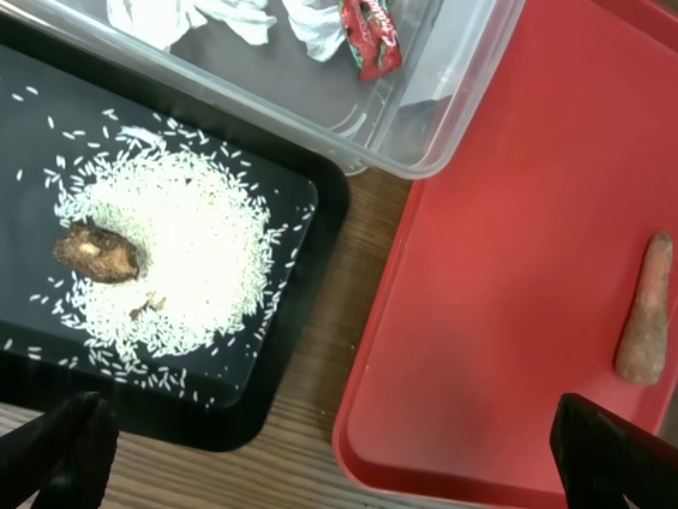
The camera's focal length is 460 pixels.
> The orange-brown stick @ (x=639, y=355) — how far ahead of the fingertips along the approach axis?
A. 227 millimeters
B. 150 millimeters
A
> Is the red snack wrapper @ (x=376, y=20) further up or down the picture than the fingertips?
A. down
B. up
B
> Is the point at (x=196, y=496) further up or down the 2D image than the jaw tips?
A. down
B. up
A
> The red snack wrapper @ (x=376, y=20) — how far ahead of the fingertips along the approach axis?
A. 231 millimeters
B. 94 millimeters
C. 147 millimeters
A
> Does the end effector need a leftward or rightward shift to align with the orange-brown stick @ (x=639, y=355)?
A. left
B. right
B
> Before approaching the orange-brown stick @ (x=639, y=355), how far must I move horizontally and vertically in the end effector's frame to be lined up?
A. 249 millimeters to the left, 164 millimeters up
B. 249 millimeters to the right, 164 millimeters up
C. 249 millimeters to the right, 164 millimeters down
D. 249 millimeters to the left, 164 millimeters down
C
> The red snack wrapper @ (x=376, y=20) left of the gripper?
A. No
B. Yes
A
